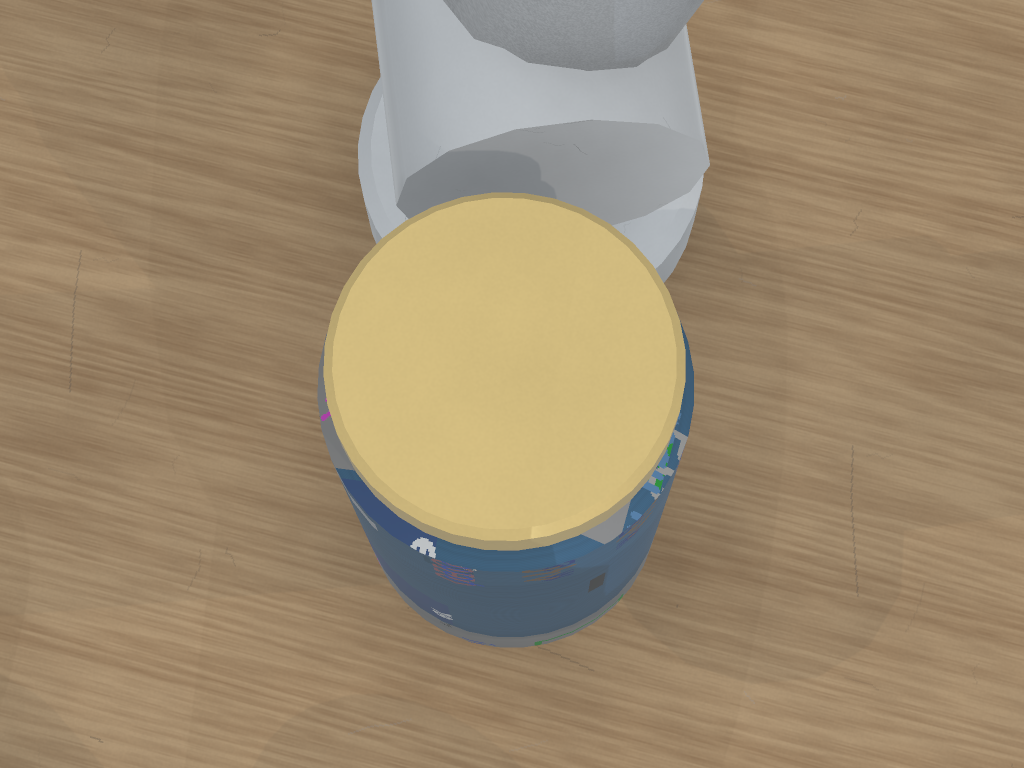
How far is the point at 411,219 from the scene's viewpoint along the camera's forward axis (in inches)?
15.57

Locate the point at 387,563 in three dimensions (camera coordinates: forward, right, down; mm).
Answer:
(462, -31, 44)

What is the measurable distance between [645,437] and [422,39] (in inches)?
4.31

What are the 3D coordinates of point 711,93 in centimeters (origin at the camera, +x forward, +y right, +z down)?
(56.4, 6.0, -8.7)

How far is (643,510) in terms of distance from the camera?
1.303 ft

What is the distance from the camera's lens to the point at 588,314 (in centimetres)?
38.8

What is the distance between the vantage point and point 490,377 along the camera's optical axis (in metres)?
0.385

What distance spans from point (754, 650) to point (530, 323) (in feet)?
0.559

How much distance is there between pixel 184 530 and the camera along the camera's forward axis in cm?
53.1

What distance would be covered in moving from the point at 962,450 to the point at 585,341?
188 millimetres

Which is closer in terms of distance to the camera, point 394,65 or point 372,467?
point 372,467

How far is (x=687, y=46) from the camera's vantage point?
44.3 centimetres

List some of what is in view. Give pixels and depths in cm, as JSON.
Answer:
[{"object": "jar", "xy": [507, 413], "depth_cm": 38.3}]

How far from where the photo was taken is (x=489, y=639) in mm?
502

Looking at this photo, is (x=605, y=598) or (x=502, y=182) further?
(x=605, y=598)

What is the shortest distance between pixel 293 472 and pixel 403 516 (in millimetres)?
154

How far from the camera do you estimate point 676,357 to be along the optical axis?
385mm

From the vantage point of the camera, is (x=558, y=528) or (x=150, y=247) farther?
(x=150, y=247)
